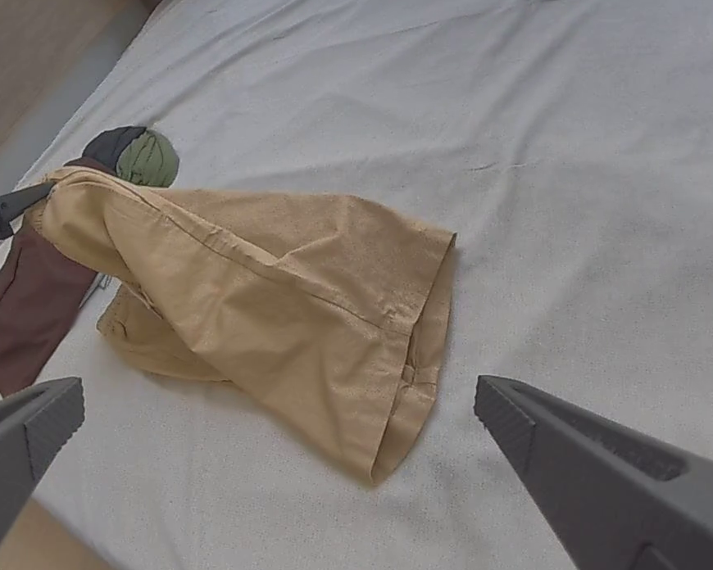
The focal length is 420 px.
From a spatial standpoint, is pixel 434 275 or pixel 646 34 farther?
pixel 646 34

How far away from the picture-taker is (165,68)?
0.834m

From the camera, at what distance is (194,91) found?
0.724 meters

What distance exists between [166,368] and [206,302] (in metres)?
0.105

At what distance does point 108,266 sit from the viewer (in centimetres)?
40.9

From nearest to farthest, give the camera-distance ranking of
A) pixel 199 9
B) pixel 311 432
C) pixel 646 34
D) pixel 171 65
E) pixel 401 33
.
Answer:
pixel 311 432 < pixel 646 34 < pixel 401 33 < pixel 171 65 < pixel 199 9

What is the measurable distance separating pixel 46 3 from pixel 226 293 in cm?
116.5

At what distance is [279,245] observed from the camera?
15.37 inches

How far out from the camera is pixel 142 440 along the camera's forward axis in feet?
1.365

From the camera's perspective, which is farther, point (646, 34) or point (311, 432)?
point (646, 34)

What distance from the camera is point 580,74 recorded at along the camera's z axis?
0.428 meters

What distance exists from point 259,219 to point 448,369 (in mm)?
223

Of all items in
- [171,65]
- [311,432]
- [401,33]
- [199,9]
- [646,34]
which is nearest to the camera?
[311,432]

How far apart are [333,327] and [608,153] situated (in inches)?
11.98

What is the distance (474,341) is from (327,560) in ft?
0.673

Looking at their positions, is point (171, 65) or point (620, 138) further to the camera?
point (171, 65)

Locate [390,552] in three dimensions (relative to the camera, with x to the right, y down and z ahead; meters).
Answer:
(0.030, 0.199, 0.306)

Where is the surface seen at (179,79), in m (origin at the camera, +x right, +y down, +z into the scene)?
(-0.369, -0.426, 0.772)

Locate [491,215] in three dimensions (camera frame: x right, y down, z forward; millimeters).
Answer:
(128, -61, 398)

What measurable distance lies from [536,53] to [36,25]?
124.0 cm

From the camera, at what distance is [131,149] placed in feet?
2.087

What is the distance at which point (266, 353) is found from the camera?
0.373 meters

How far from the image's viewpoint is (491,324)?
0.356m
